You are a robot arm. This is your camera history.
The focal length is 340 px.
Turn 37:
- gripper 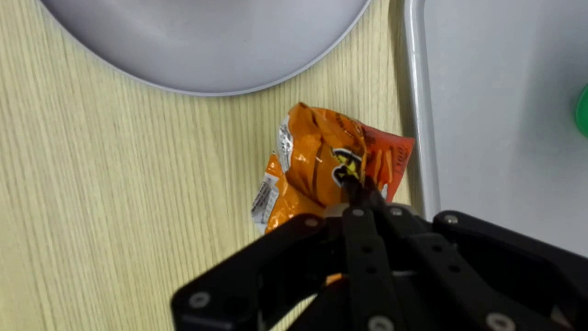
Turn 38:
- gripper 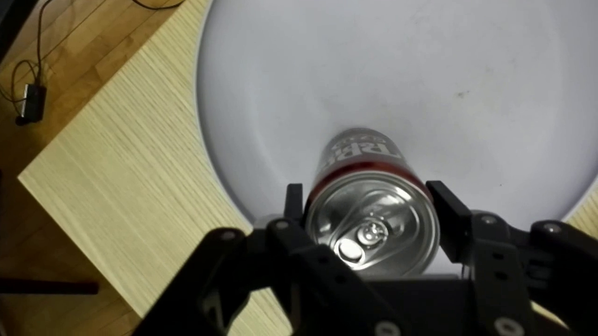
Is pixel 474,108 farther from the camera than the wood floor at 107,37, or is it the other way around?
The wood floor at 107,37.
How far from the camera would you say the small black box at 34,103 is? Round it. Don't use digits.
One hundred seven centimetres.
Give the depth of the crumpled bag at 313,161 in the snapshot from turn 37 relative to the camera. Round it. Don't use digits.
Sixteen centimetres.
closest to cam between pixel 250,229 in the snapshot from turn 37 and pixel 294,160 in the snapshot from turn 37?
Pixel 294,160 in the snapshot from turn 37.
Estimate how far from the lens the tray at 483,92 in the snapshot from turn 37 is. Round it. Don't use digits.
Twenty-seven centimetres.
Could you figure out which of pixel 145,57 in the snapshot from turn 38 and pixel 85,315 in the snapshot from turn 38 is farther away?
Pixel 85,315 in the snapshot from turn 38.
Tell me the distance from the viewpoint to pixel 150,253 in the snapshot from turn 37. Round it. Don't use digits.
Twenty-nine centimetres.
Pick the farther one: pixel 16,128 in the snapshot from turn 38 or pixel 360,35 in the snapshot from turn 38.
Pixel 16,128 in the snapshot from turn 38.
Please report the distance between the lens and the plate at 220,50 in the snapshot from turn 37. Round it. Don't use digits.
Twenty-five centimetres.
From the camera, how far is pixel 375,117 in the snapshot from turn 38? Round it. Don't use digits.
Twenty-three centimetres.
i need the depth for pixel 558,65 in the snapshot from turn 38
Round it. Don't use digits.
Twenty-one centimetres.
